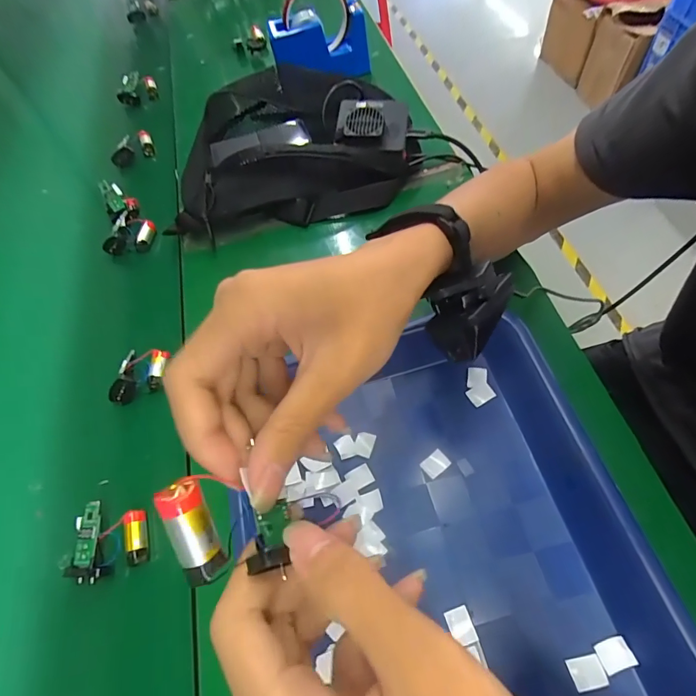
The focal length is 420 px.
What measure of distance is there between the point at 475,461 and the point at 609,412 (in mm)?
177

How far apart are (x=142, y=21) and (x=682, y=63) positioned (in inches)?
36.81

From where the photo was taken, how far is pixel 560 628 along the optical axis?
0.867 feet

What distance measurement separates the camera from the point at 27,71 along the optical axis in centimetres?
88.7

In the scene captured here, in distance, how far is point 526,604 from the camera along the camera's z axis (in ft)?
0.898

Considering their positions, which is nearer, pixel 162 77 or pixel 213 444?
pixel 213 444

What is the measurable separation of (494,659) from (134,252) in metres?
0.515

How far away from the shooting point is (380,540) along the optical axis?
11.90 inches

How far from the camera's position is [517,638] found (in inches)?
10.34

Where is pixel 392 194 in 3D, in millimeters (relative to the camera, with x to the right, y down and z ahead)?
(49, -171, 470)

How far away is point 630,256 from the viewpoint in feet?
3.867

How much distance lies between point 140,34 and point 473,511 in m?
0.995

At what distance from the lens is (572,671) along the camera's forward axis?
0.257 m

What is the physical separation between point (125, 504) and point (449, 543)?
265 millimetres

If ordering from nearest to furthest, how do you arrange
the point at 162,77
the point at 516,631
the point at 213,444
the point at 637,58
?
the point at 213,444 → the point at 516,631 → the point at 162,77 → the point at 637,58

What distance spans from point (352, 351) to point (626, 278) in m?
1.306

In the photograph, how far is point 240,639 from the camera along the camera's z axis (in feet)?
0.447

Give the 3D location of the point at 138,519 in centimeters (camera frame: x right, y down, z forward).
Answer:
(-16.3, 13.3, 33.0)

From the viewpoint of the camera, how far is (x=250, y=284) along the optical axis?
161 mm

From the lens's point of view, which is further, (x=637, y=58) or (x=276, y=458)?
(x=637, y=58)

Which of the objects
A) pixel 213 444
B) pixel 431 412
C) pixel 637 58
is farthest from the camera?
pixel 637 58

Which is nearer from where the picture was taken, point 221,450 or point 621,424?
point 221,450

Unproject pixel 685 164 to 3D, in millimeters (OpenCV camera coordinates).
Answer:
(211, -115, 265)
